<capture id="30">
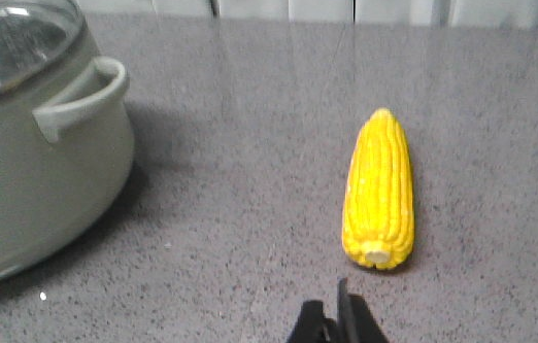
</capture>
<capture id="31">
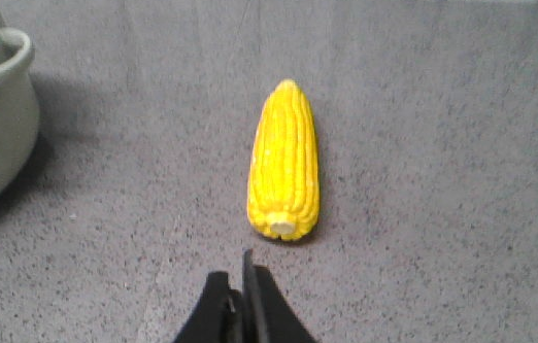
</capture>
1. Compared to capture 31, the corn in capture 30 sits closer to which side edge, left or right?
Right.
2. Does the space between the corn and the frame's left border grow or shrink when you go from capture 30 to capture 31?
Shrink.
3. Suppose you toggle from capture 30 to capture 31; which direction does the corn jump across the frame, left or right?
Left.
